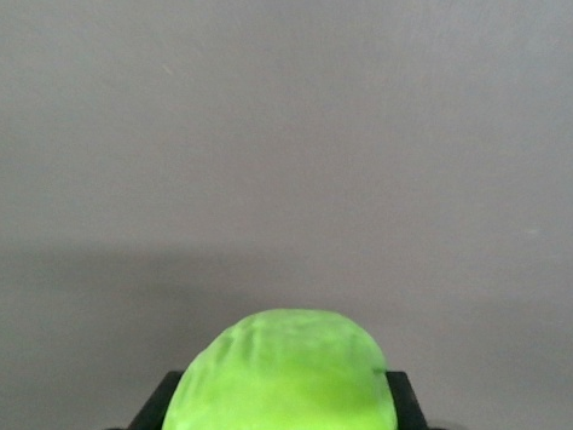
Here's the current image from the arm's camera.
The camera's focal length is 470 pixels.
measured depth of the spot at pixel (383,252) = 13.8 in.
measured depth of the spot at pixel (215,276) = 14.3 in.
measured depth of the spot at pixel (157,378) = 15.1 in.
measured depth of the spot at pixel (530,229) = 13.4 in.
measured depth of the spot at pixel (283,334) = 5.3 in.
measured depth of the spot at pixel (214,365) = 5.0 in.
